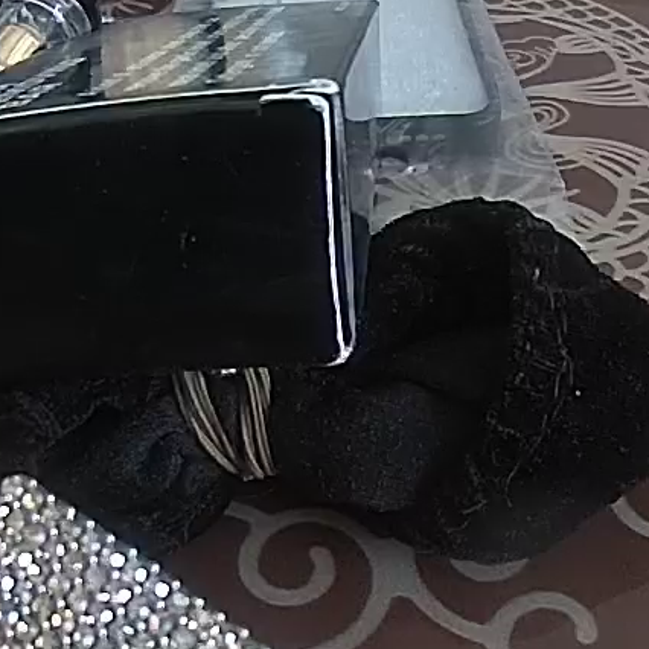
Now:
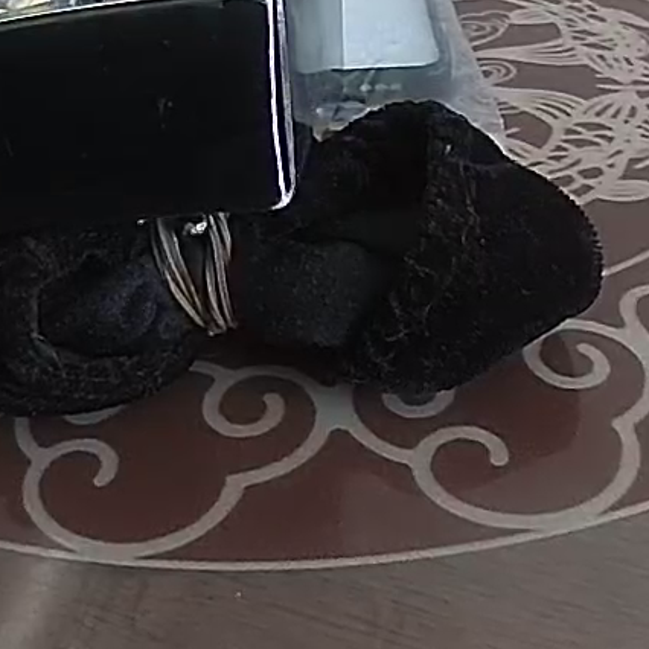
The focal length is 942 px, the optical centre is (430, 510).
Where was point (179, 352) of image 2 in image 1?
[208, 502]
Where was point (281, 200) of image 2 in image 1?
[338, 355]
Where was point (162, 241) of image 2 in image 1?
[186, 384]
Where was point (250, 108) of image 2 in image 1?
[299, 245]
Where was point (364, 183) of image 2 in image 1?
[428, 302]
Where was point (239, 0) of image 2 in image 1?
[284, 105]
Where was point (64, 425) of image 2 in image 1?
hidden
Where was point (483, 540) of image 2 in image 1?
out of view
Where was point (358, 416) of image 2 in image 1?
[422, 581]
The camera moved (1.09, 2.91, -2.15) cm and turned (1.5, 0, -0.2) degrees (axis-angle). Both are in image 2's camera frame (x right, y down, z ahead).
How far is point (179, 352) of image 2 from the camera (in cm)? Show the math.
In image 1: (208, 502)
Lens distortion: too large to triangulate
Estimated depth ≈ 15.5 cm
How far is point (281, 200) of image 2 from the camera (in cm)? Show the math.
In image 1: (338, 355)
Lens distortion: too large to triangulate
Estimated depth ≈ 12.6 cm
